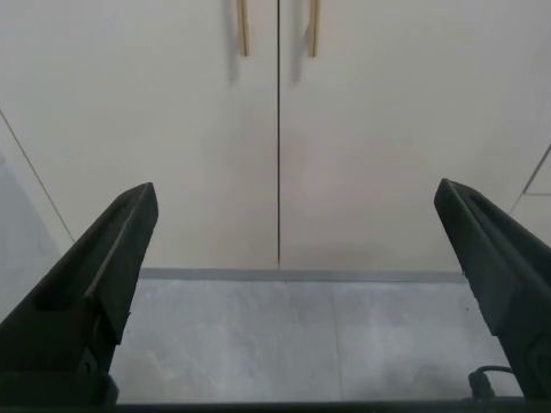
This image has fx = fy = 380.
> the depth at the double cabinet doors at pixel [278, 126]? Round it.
55cm.
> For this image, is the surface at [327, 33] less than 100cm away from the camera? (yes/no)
Yes.
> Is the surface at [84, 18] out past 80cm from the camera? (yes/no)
No.
